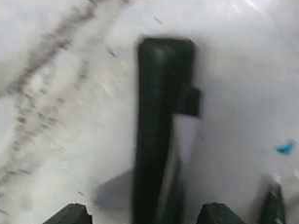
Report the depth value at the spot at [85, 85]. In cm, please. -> ~15.1 centimetres.
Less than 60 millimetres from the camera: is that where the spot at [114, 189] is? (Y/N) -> N.
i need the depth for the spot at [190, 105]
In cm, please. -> ~13.2 centimetres.
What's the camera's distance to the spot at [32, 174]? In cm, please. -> ~16.1 centimetres.
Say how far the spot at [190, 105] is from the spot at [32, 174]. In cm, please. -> ~7.6 centimetres.
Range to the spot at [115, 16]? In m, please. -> ~0.145 metres.
